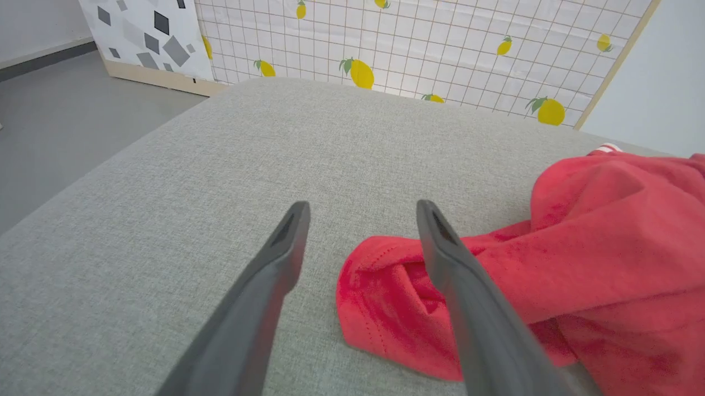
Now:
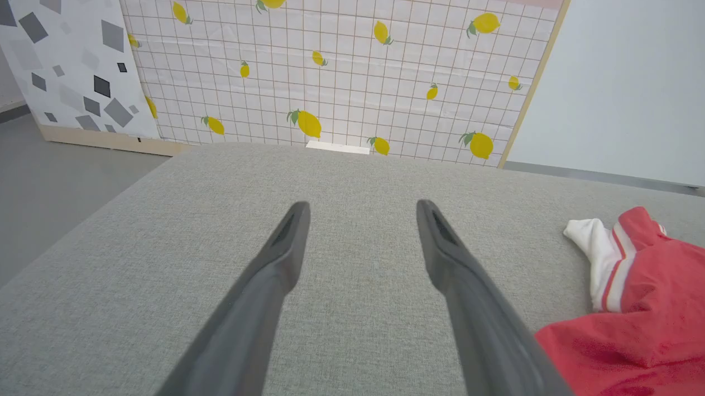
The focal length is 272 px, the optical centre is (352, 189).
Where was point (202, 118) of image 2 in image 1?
[255, 62]
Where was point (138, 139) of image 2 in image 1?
[193, 80]
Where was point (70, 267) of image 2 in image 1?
[132, 173]
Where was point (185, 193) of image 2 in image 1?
[243, 117]
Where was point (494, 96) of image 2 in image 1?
[578, 56]
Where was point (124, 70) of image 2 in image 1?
[182, 6]
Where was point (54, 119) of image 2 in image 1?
[118, 55]
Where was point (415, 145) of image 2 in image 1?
[474, 107]
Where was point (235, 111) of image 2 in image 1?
[288, 56]
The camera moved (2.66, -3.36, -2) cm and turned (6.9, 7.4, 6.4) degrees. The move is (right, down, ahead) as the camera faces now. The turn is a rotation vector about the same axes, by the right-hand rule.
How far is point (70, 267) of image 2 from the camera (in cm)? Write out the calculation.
In image 1: (132, 173)
Lens distortion: too large to triangulate
Estimated depth ≈ 22.2 cm
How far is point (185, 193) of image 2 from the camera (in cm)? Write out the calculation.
In image 1: (243, 117)
Lens distortion: small
Corrected for the turn = (243, 117) rotated by (-6.9, -7.4, -6.4) degrees = (197, 163)
Disparity in y = 163 − 193 = -30 px
Pixels from centre = 163 − 189 = -26 px
Depth = (focal length × move down − pixels from centre × move ahead) ÷ disparity = (272 × (-3.36) − (-26) × (-2)) ÷ (-30) = (-913.92 − 52) ÷ (-30) = -965.92 ÷ (-30) = 32.2 cm
